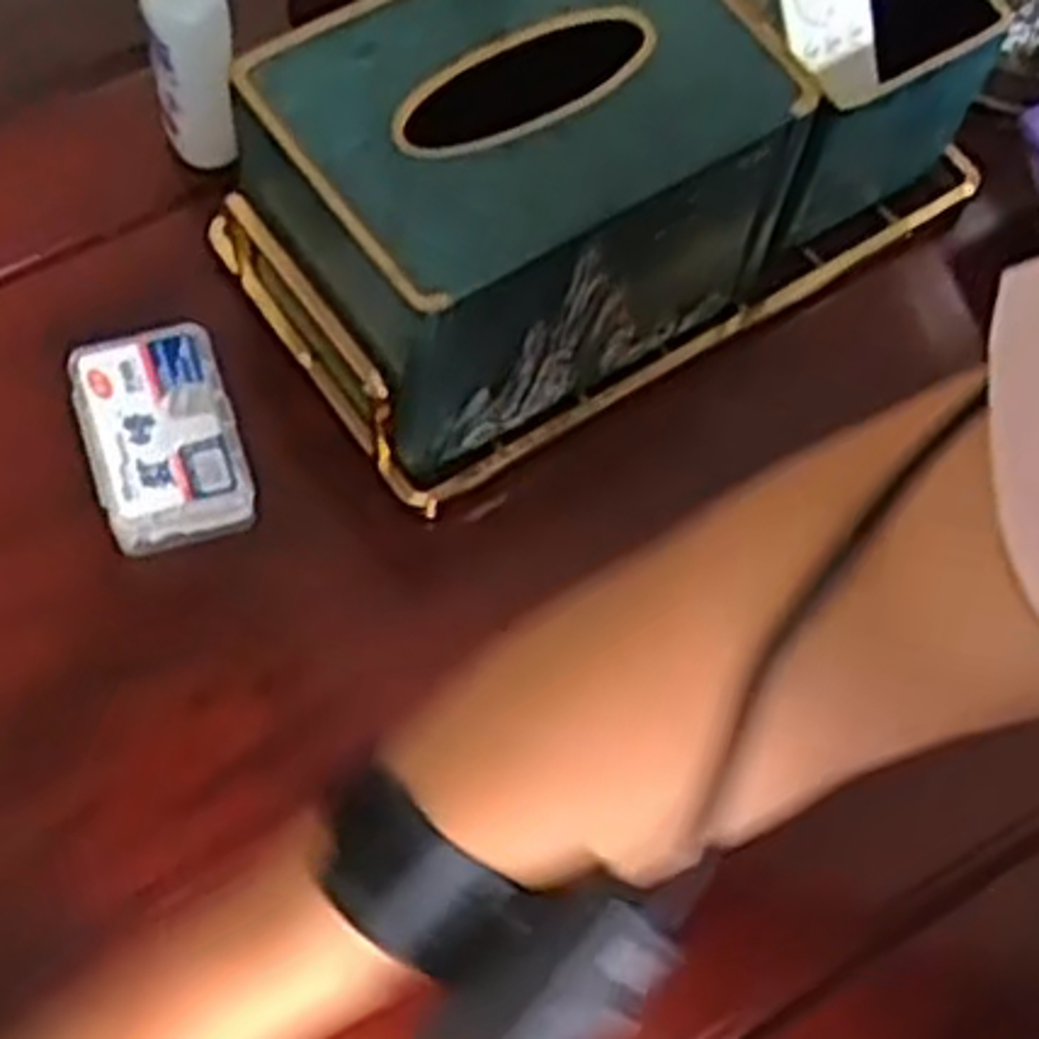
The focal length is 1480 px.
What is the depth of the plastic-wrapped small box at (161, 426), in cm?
56.3
